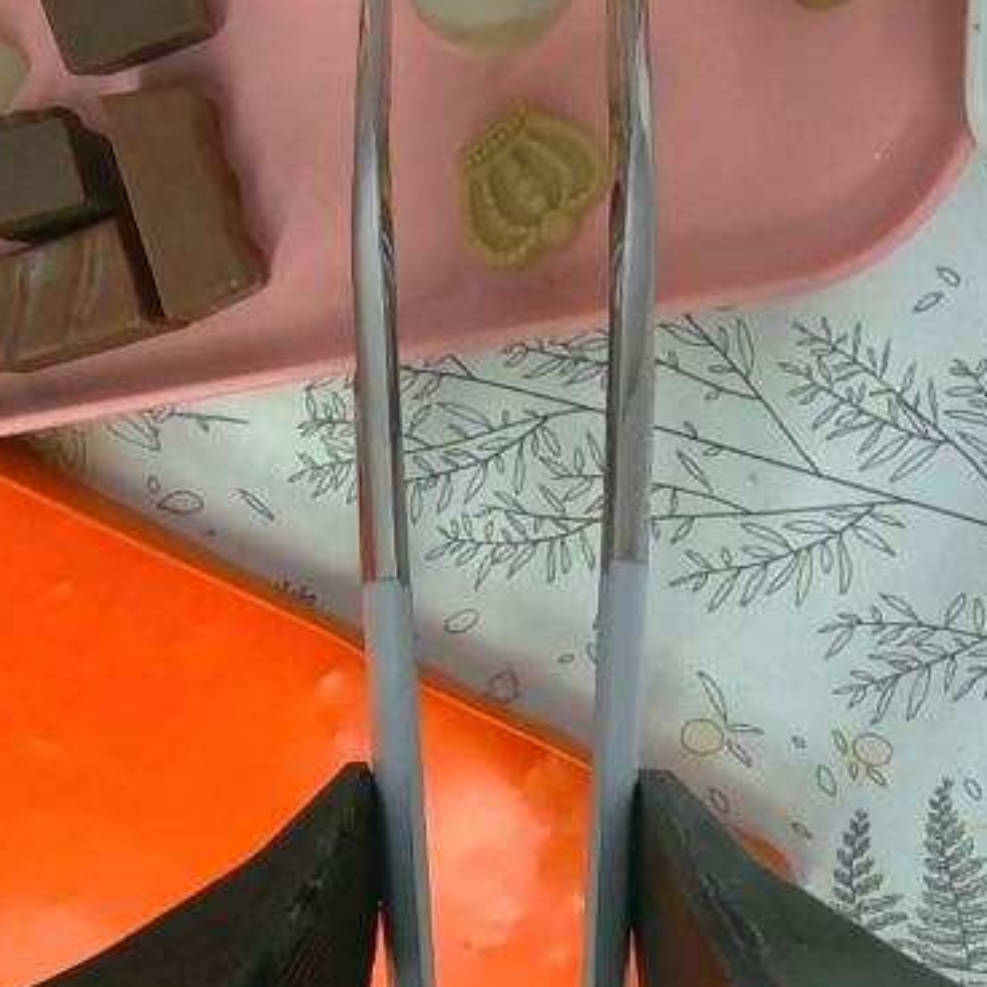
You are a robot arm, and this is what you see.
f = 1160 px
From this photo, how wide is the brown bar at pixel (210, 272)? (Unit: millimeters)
18 millimetres
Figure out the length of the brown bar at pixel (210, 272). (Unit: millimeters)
35 millimetres
